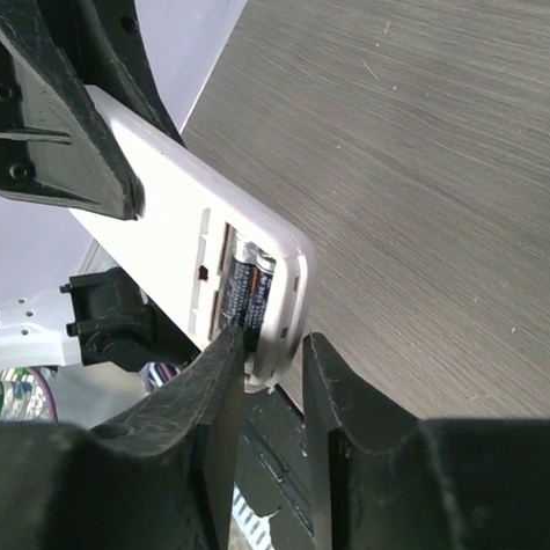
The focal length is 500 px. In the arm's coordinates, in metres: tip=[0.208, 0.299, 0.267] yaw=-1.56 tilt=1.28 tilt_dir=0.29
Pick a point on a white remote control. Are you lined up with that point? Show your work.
White remote control: pixel (173, 197)
Spot straight below the gripper: (537, 388)
Offset right in the image ≈ -0.013 m
Offset up in the image ≈ 0.039 m
Image right, in the arm's axes = (cos(yaw), sin(yaw)) = (cos(-1.56), sin(-1.56)) = (0.011, -1.000)
Image up, in the arm's axes = (-sin(yaw), cos(yaw)) = (1.000, 0.011)
Move = offset right * image right + offset up * image up = -0.013 * (0.011, -1.000) + 0.039 * (1.000, 0.011) = (0.039, 0.013) m
New position = tip + move = (0.208, 0.299) + (0.039, 0.013) = (0.247, 0.312) m
Distance to move = sqrt(0.039^2 + 0.013^2) = 0.041 m
Lined up (within 0.02 m)? 0.041 >= 0.02, so no
